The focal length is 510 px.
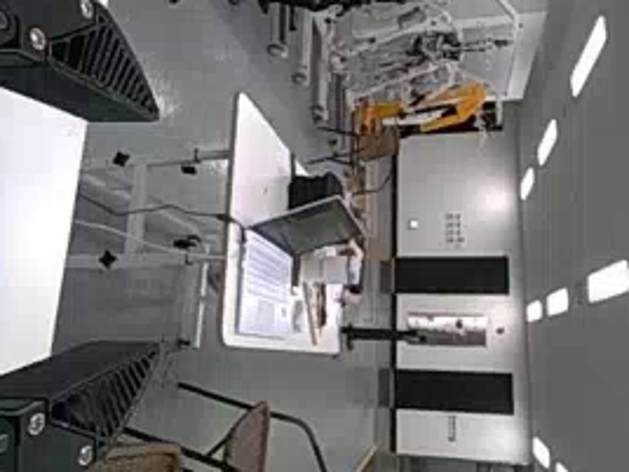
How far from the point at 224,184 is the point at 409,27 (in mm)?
3350

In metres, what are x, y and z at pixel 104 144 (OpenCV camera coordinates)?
(-0.763, -0.335, 1.870)

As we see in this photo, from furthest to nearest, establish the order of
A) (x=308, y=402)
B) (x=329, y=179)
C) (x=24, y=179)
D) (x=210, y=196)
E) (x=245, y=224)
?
1. (x=308, y=402)
2. (x=210, y=196)
3. (x=329, y=179)
4. (x=245, y=224)
5. (x=24, y=179)

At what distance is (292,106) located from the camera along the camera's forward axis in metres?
4.001

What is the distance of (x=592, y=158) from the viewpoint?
5.096 metres

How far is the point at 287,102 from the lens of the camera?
12.700ft

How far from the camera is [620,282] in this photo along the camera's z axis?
428.9 cm

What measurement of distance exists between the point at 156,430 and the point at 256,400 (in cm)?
111.5

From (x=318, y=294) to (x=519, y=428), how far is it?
6848 millimetres

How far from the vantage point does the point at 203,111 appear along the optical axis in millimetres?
2589

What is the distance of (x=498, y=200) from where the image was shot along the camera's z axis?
7.953 metres

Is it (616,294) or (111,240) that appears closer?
(111,240)

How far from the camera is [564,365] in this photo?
233.04 inches

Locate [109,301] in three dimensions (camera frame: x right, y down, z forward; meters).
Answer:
(-0.716, 0.229, 1.804)

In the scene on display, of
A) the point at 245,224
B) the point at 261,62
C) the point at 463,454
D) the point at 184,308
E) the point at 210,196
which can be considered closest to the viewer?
the point at 245,224

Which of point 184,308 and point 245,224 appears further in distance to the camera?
point 184,308

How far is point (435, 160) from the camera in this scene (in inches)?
325.57

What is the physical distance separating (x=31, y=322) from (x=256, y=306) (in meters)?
0.748

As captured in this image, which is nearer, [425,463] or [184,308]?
[184,308]

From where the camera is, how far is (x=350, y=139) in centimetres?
569.3

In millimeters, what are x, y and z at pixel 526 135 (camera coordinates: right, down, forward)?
(3284, -1563, 7724)

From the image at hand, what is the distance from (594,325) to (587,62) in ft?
8.831

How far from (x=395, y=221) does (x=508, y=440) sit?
3.679m
